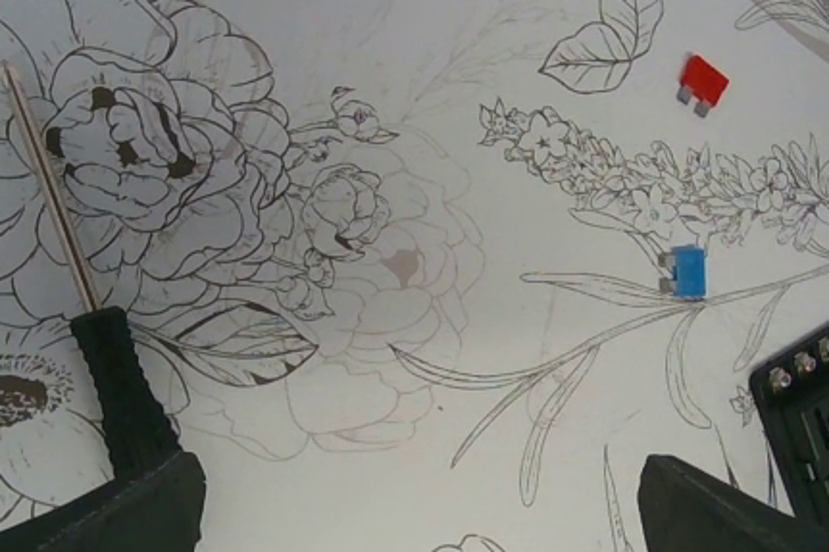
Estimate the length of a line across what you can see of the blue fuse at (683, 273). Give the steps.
True size: about 2.0 cm
Opposite edges: (683, 247), (683, 297)
Size in the image = 297 - 247 = 50 px
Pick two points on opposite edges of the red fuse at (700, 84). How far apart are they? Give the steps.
True size: about 1.8 cm
Opposite edges: (685, 105), (713, 67)
Size in the image = sqrt((713 - 685)^2 + (105 - 67)^2) = 47 px
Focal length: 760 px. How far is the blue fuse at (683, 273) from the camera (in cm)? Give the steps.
Depth = focal length * true size / size in the image = 760 * 2.0 / 50 = 30.4 cm
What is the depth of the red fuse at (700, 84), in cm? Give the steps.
Depth = focal length * true size / size in the image = 760 * 1.8 / 47 = 29.1 cm
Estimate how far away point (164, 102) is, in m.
0.228
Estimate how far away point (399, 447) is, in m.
0.258
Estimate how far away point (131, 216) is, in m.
0.226
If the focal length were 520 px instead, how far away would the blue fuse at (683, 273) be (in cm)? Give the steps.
Depth = focal length * true size / size in the image = 520 * 2.0 / 50 = 20.8 cm
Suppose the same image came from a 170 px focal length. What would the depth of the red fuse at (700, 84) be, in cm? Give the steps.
Depth = focal length * true size / size in the image = 170 * 1.8 / 47 = 6.5 cm
